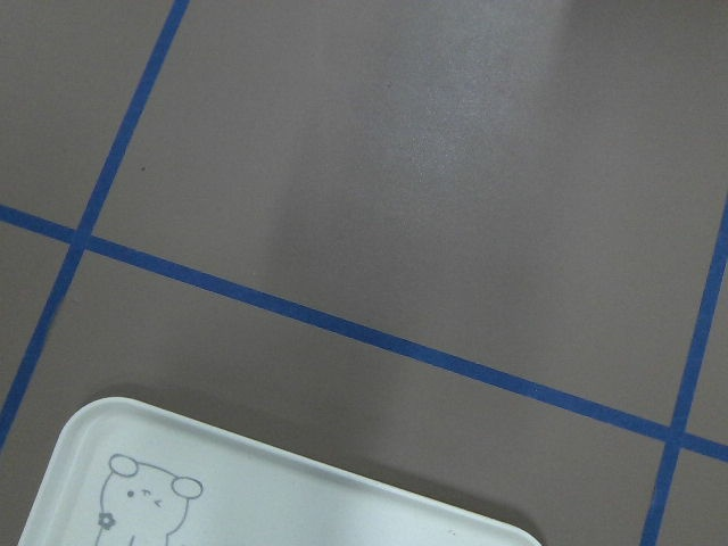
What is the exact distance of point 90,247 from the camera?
1.119 ft

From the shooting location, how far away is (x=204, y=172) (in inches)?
13.75

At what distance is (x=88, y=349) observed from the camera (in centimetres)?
33.3

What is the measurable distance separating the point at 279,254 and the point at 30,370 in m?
0.17

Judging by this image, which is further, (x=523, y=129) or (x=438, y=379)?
(x=523, y=129)

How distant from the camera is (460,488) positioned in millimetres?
328

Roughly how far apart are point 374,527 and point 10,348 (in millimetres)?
255

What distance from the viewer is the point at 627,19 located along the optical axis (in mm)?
371

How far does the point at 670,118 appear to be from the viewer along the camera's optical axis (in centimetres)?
36.2

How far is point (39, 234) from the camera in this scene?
1.119 feet

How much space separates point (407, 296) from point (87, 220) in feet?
0.71

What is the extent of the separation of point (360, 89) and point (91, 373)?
0.26m

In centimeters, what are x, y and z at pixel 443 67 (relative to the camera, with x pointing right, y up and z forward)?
(5.4, 14.1, 36.3)

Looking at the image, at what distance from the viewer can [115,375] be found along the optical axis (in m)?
0.33

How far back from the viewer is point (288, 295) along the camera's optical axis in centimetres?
34.0

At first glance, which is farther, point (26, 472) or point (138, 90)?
point (138, 90)

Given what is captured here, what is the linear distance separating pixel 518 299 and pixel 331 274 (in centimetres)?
12.3

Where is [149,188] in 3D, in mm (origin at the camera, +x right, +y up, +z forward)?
(-142, 55, 347)

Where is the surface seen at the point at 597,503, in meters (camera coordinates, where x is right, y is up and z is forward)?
(0.147, -0.146, 0.329)

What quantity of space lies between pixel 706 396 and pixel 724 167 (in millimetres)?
155
